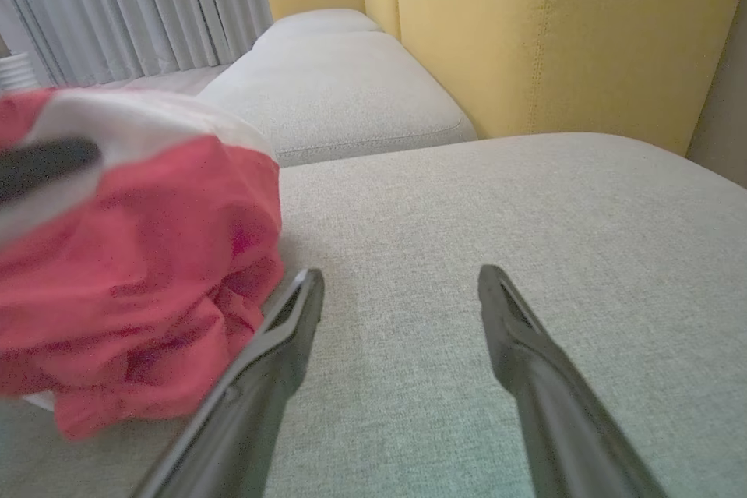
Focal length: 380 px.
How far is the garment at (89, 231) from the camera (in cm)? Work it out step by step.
True size ≈ 12.8 cm
Endpoints: (89, 90), (89, 435)
Size in pixels = 435 - 90 = 345 px
Distance from the camera = focal length · true size / size in pixels = 380 · 12.8 / 345 = 14.1 cm
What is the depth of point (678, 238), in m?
0.25
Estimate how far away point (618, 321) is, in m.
0.20
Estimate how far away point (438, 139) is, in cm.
58.5
